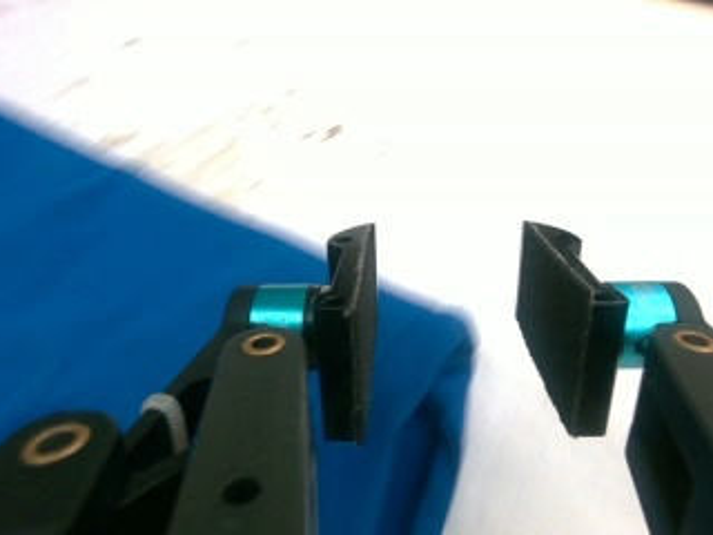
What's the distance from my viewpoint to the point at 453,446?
roughly 15.1 centimeters

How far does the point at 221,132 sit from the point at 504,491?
roughly 22.4 centimeters

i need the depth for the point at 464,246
roughly 20.6 centimeters

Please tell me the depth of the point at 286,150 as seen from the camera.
roughly 25.7 centimeters

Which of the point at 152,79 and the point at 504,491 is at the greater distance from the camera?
the point at 152,79

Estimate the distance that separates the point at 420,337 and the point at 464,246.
roughly 5.2 centimeters

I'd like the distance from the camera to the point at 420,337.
roughly 17.4 centimeters

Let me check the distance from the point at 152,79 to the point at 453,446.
roughly 28.5 centimeters

